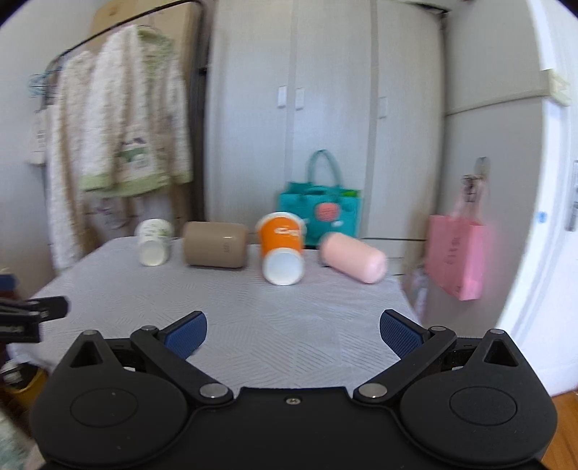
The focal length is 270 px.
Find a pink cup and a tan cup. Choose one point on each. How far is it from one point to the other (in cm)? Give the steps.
Pink cup: at (348, 255), depth ≈ 43.5 cm
Tan cup: at (209, 243), depth ≈ 41.3 cm
Offset across the image ≈ 22.3 cm
Depth offset = 43.5 − 41.3 = 2.2 cm
Distance = √(offset across the image² + depth offset²) = √(22.3² + 2.2²) = 22.4 cm
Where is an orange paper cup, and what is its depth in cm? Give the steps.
Pixel: (281, 230)
Edges: (261, 252), (303, 245)
Apparent size = √((303 − 261)² + (252 − 245)²) = 43 px
Physical size ≈ 6.5 cm
Distance from the camera = focal length × physical size ÷ apparent size = 270 × 6.5 ÷ 43 = 40.8 cm
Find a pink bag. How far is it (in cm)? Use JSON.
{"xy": [456, 239], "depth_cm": 83.6}
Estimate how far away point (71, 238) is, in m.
0.77
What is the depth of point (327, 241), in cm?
46.1
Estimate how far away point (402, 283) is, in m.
1.27
